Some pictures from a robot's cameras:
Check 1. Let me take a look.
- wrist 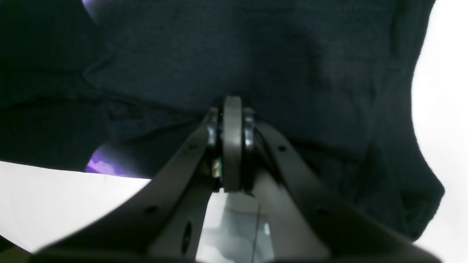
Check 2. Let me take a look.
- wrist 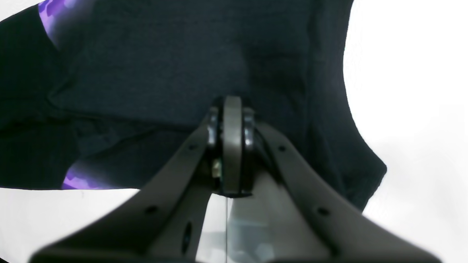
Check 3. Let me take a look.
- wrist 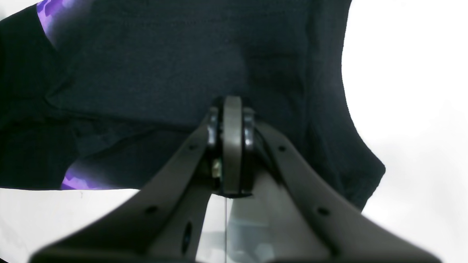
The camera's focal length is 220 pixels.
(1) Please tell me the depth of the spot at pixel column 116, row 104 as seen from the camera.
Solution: The range from the camera to the spot at pixel column 116, row 104 is 16.6 cm.
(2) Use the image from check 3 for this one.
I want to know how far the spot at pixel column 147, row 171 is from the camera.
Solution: The camera depth at the spot at pixel column 147, row 171 is 17.3 cm.
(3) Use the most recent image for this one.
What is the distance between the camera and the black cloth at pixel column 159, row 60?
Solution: The camera sees the black cloth at pixel column 159, row 60 at a depth of 16.2 cm.
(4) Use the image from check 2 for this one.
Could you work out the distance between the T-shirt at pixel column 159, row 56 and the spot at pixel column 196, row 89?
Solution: The 3D distance between the T-shirt at pixel column 159, row 56 and the spot at pixel column 196, row 89 comes to 3.5 cm.
